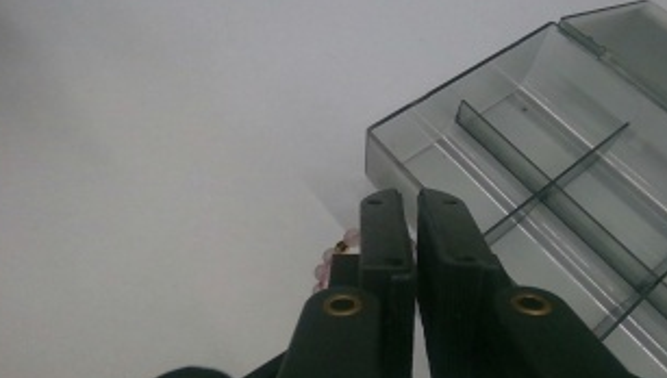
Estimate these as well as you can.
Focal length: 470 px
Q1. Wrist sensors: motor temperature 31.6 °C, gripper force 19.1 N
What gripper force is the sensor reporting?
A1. 19.1 N

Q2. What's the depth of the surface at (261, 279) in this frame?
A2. 21.1 cm

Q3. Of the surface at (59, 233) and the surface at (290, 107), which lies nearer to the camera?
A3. the surface at (59, 233)

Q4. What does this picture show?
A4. A dark gripper is in front of a clear divided container and a string of pink beads on a pale surface.

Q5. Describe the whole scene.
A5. The black jaws of a gripper reach up from the bottom of the view, close together, with a brass-coloured ring on each side. A clear plastic container split into compartments sits on the right, and some pink beads are partly hidden behind the gripper. The rest of the view is mostly a bare, pale surface.

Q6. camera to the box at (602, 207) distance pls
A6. 22.9 cm

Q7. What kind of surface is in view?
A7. It is a plain, smooth, whitish-grey surface.

